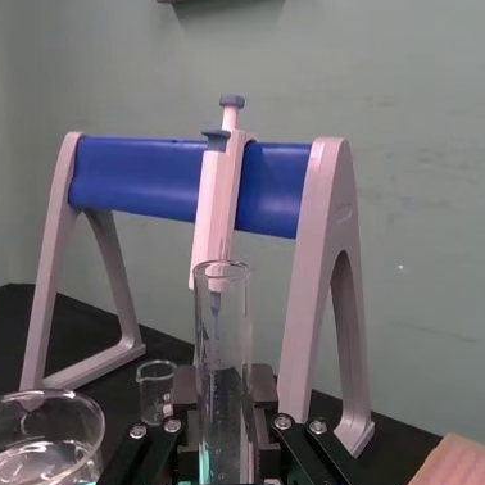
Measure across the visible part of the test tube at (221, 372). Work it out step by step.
Real span ≈ 1.6 cm
Opposite edges: (197, 373), (249, 371)
Span in pixels = √((249 − 197)² + (373 − 371)²) = 52 px
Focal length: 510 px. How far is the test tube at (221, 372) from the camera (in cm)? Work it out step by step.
Depth = focal length × real span / span in pixels = 510 × 1.6 / 52 = 15.7 cm
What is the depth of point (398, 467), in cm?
41.4
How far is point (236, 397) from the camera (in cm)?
15.1
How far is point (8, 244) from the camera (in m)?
1.506
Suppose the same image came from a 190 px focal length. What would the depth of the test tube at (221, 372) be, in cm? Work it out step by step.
Depth = focal length × real span / span in pixels = 190 × 1.6 / 52 = 5.8 cm
